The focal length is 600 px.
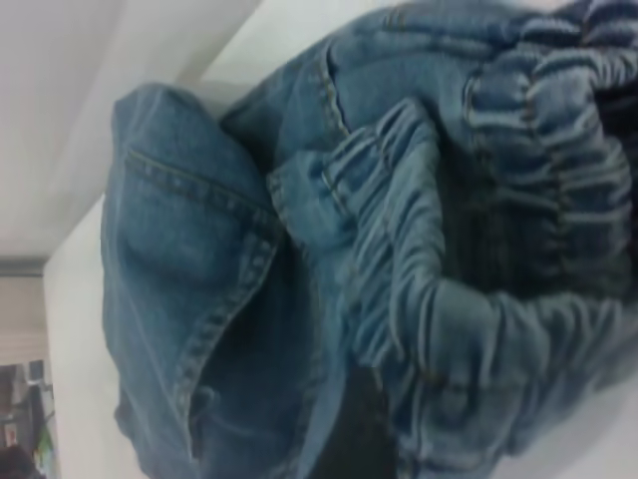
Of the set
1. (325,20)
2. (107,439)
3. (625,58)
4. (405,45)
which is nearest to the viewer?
(625,58)

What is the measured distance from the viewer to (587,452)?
7.32 inches

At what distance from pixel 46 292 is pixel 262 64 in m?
0.690

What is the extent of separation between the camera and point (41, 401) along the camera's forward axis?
1.770m

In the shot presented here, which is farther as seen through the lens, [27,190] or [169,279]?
[27,190]

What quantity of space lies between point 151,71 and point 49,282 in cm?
49.8

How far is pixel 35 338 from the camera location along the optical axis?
100.8cm

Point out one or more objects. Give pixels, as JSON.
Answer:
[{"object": "gathered waistband", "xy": [478, 259]}]

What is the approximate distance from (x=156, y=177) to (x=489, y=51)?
5.89 inches

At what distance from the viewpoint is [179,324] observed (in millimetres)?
256

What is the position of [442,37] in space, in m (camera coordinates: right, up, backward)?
(0.040, 0.065, -0.190)

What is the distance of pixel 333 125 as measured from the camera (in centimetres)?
23.7

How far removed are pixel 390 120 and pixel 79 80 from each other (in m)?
0.364

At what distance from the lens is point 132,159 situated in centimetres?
26.5

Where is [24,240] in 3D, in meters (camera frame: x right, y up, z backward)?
(-0.426, 0.007, -0.902)

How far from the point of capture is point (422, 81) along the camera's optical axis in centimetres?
19.4

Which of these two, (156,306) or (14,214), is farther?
(14,214)

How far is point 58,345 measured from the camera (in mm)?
837
